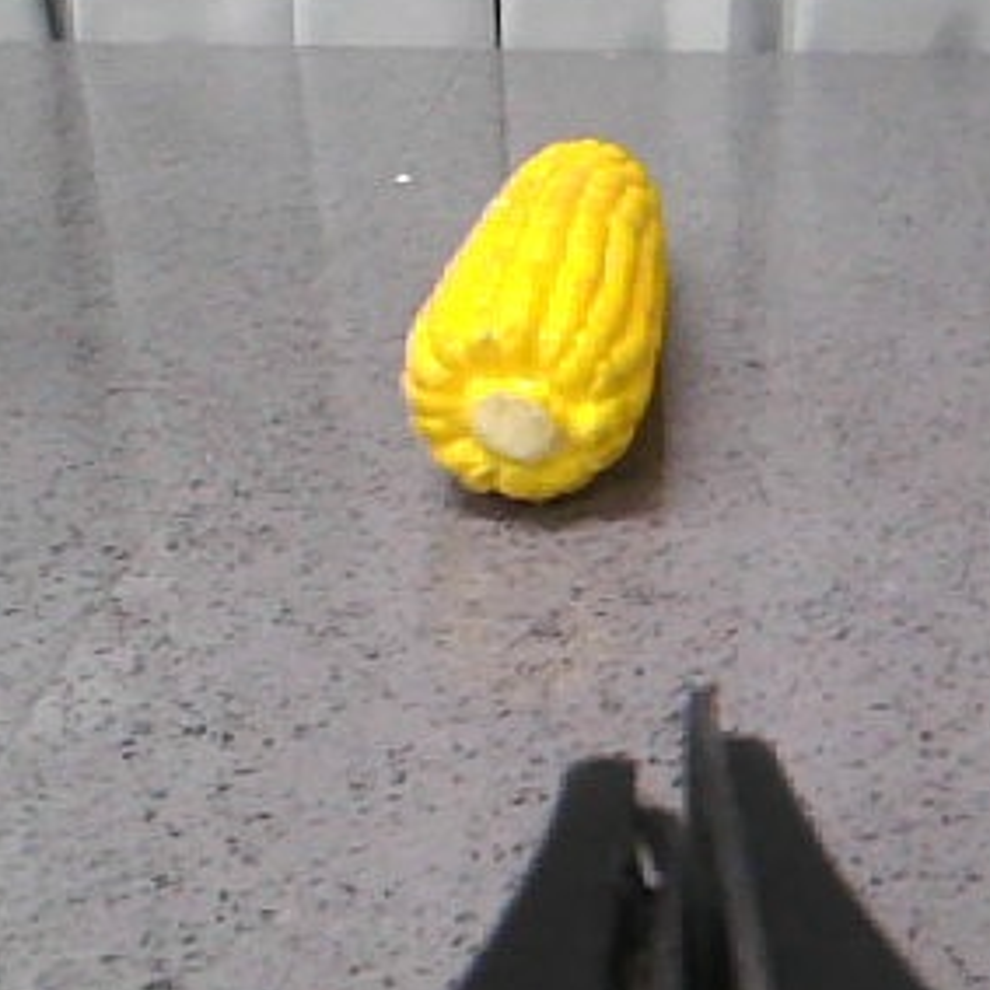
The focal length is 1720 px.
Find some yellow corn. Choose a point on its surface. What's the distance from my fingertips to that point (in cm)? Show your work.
Where the fingertips would meet: at (687, 883), depth ≈ 11.7 cm
Yellow corn: at (533, 348), depth ≈ 33.9 cm
Ahead = object depth − fingertip depth = 33.9 − 11.7 = 22.2 cm
Right of the fingertips ≈ -2.5 cm
Down from the fingertips ≈ -4.4 cm
Total distance = √(ahead² + right² + down²) = √(22.2² + (-2.5)² + (-4.4)²) = 22.8 cm
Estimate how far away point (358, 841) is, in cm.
26.1
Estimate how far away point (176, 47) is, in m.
0.753
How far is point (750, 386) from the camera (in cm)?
41.9
